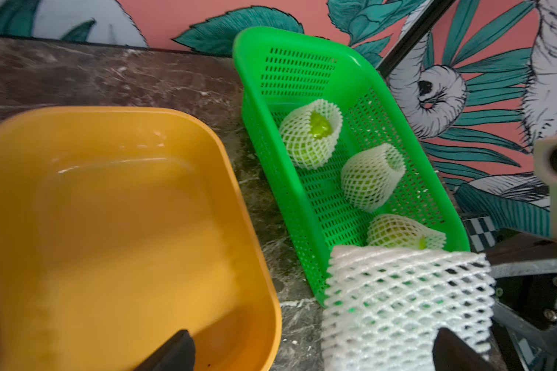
Question: To point directly at the green basket near (x=294, y=69), which way does the arm need to shift in the wrist camera view, upward or downward?
Answer: up

Question: lateral delta fingertips to the green basket near (x=294, y=69)
(in cm)
Answer: left by 2.5

Question: What's the sideways correction so the jaws line up with the yellow tub near (x=120, y=252)? (in cm)
Answer: left by 17.4

Question: Project the fingertip-to-yellow tub near (x=120, y=252) vector onto the approach axis: how long is it? (in cm) Number only.
Answer: 12.0

Question: Still short of the green basket near (x=294, y=69) after the jaws advance 25 centimetres straight ahead? (Y/N)
Answer: Y

